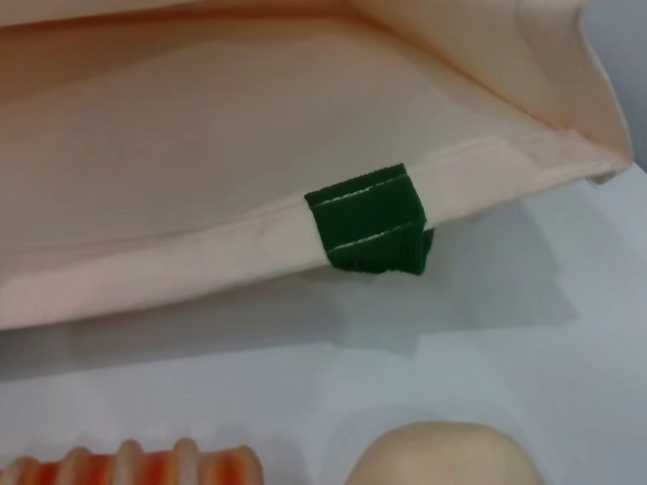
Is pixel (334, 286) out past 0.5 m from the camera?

no

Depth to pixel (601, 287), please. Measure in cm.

roughly 25.1 cm

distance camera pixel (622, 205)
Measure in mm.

roughly 281 mm

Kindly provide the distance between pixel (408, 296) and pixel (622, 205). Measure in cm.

roughly 11.7 cm

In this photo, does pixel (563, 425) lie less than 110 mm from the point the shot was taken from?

no

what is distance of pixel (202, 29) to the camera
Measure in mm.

roughly 260 mm

